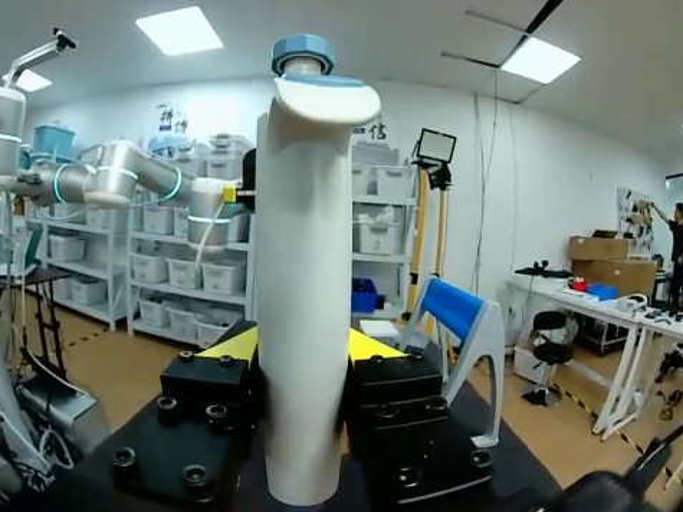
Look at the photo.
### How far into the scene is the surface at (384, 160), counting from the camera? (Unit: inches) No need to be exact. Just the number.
105

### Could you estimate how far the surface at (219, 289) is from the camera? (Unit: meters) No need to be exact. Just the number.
2.22

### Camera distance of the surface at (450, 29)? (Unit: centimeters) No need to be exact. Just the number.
168

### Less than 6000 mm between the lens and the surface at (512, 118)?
Yes

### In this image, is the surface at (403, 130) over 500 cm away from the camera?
No

